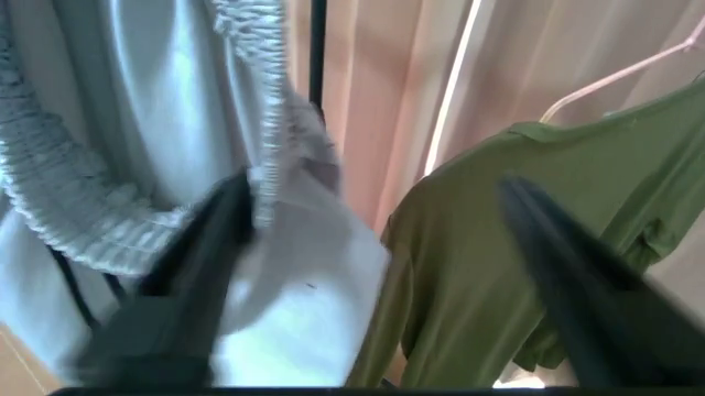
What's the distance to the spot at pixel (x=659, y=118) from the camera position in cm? Roughly 29.4 cm.
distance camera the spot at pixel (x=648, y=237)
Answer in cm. Looks like 37.5 cm.
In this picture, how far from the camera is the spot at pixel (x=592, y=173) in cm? It's about 32.3 cm away.
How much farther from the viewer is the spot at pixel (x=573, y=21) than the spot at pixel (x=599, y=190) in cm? 12.6 cm more distance.
